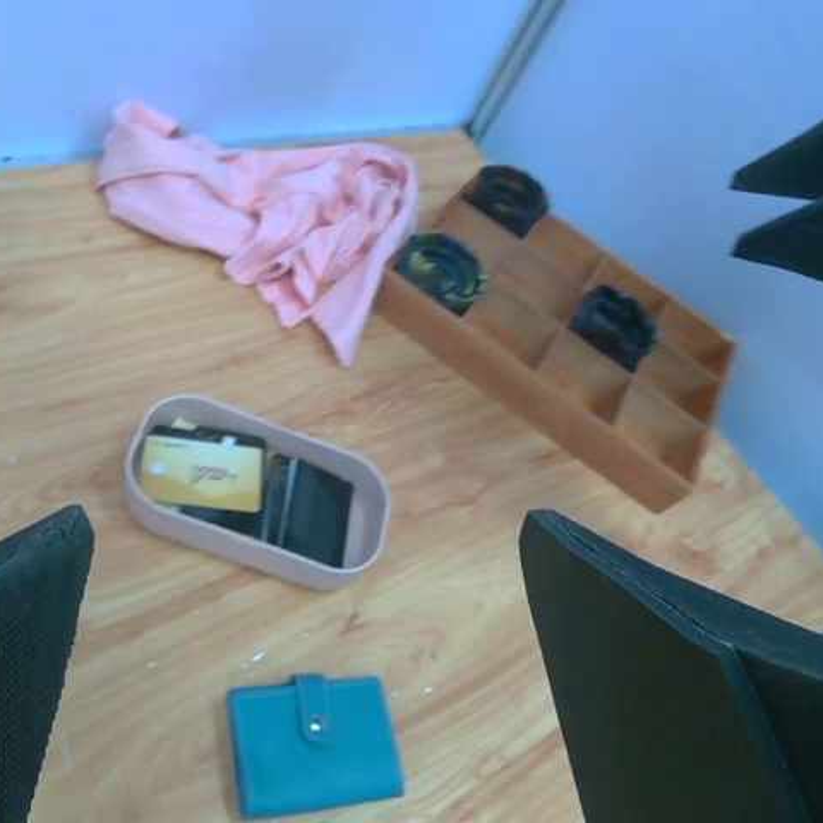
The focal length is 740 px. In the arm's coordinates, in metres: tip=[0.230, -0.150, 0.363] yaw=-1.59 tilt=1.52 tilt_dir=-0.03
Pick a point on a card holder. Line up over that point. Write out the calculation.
Card holder: pixel (312, 732)
Where the gripper would land: (125, 806)
Gap right in the image ≈ 0.106 m
Gap up in the image ≈ 0.046 m
Image right, in the arm's axes = (cos(yaw), sin(yaw)) = (cos(-1.59), sin(-1.59)) = (-0.019, -1.000)
Image up, in the arm's axes = (-sin(yaw), cos(yaw)) = (1.000, -0.019)
Move = gap right × image right + gap up × image up = 0.106 × (-0.019, -1.000) + 0.046 × (1.000, -0.019) = (0.044, -0.107) m
Target = tip + move = (0.230, -0.150) + (0.044, -0.107) = (0.274, -0.257) m
Length of the move = √(0.044² + (-0.107)²) = 0.116 m
Already lined up (within 0.02 m)? 0.116 ≥ 0.02, so no
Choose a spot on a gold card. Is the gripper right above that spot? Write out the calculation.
Gold card: pixel (196, 472)
Where the gripper would land: (125, 806)
Gap right in the image ≈ 0.013 m
Gap up in the image ≈ 0.215 m
Image right, in the arm's axes = (cos(yaw), sin(yaw)) = (cos(-1.59), sin(-1.59)) = (-0.019, -1.000)
Image up, in the arm's axes = (-sin(yaw), cos(yaw)) = (1.000, -0.019)
Move = gap right × image right + gap up × image up = 0.013 × (-0.019, -1.000) + 0.215 × (1.000, -0.019) = (0.215, -0.017) m
Target = tip + move = (0.230, -0.150) + (0.215, -0.017) = (0.445, -0.167) m
Length of the move = √(0.215² + (-0.017)²) = 0.216 m
Lined up (within 0.02 m)? 0.216 ≥ 0.02, so no
